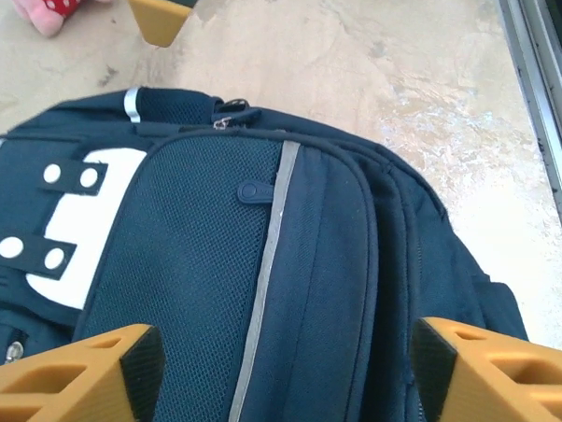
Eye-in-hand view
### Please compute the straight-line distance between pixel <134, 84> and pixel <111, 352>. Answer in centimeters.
About 40.4 centimetres.

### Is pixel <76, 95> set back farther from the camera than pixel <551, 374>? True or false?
True.

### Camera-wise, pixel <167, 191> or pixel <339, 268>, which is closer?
Pixel <339, 268>.

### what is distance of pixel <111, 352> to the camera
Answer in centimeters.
About 7.5 centimetres.

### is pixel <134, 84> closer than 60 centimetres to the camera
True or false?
True.

